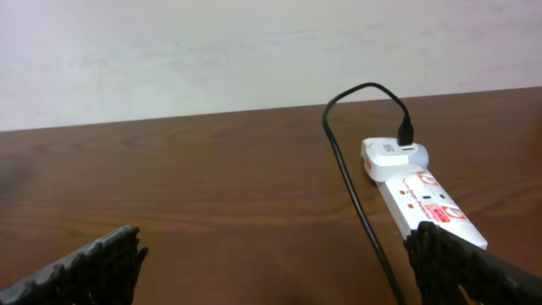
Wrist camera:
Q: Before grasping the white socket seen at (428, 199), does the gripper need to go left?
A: No
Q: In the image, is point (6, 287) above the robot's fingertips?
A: No
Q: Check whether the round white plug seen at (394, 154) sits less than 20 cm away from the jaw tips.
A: No
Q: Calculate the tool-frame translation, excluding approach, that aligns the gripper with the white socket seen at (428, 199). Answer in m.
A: 0.175 right, then 0.103 down
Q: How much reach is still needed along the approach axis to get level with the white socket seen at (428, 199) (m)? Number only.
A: 0.182
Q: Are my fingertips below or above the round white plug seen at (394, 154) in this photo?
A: Below
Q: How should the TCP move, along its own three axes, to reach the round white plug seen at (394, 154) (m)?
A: 0.149 right, then 0.069 down, then 0.226 forward
